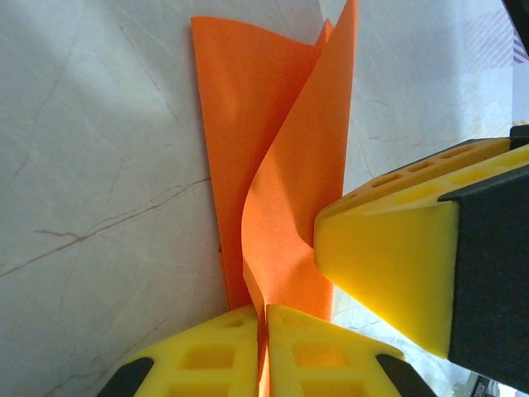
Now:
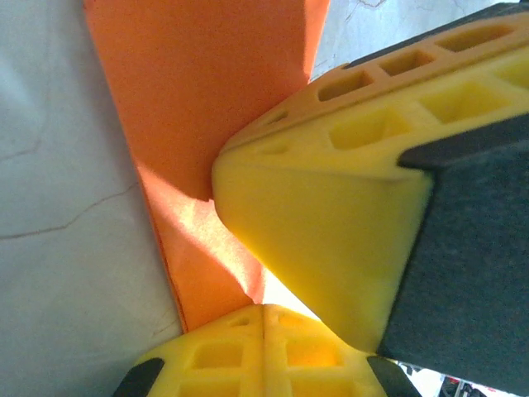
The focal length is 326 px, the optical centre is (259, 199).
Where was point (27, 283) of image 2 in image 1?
out of view
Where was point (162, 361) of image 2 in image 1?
on the gripper
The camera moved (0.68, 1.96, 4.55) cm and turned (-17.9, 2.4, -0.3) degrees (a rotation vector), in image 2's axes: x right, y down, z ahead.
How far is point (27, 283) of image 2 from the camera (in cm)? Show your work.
Same point in image 1: out of view, so can't triangulate
Depth ≈ 4.7 cm
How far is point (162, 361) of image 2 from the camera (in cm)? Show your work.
Same point in image 1: it moves with the camera, so can't triangulate
Depth ≈ 6.2 cm
